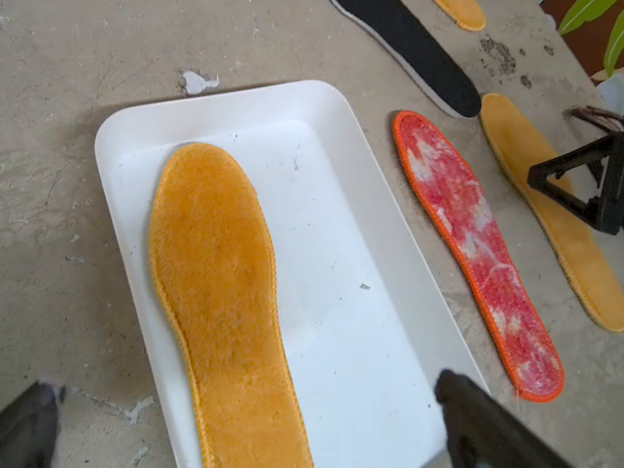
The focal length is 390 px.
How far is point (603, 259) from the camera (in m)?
0.380
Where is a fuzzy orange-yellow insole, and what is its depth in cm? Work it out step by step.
Position in the image: (212, 265)
Opposite edges: (183, 353), (280, 334)
Size in the image = sqrt((280 - 183)^2 + (353 - 334)^2) = 99 px
Physical size: about 5.9 cm
Depth = focal length * physical size / size in the image = 390 * 5.9 / 99 = 23.2 cm
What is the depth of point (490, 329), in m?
0.306
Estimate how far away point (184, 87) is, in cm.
30.6
